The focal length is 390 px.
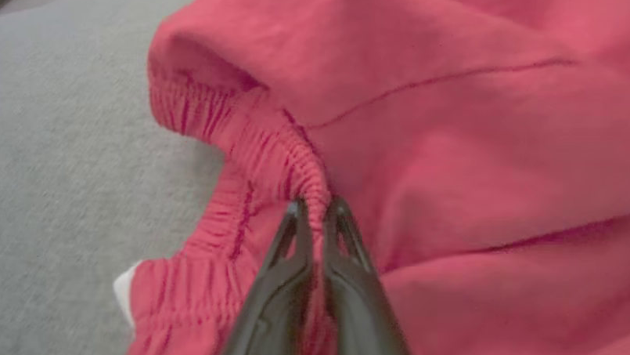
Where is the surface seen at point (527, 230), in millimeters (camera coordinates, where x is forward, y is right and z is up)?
(89, 49, -12)

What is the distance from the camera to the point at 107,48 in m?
0.253

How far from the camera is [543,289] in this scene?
3.33 inches

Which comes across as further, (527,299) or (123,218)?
(123,218)

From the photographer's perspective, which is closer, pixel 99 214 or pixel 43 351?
pixel 43 351

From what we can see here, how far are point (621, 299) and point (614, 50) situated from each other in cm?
7.7

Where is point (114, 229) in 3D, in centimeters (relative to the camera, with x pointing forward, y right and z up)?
(14.9, -7.8, -2.0)

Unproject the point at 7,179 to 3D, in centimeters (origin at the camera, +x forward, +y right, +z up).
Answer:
(18.6, -15.1, -0.1)

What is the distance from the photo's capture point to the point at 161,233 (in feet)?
0.467

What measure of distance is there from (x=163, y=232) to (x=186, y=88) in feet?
0.174

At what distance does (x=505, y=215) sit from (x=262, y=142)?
6.8cm

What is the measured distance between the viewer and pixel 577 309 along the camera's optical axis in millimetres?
85

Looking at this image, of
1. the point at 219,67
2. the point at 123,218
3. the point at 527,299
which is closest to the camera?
the point at 527,299

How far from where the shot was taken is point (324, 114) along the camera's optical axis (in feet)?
0.345

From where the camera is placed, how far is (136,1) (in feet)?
1.005

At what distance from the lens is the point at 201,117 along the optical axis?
0.447 ft

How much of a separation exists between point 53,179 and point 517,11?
0.683ft

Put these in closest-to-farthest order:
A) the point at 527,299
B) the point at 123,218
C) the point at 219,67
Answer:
the point at 527,299
the point at 219,67
the point at 123,218

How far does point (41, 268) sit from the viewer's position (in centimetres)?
14.7

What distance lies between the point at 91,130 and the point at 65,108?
3.8cm

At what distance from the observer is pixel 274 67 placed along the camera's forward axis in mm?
105

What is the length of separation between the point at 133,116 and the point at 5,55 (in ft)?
0.654

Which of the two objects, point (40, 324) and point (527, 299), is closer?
point (527, 299)
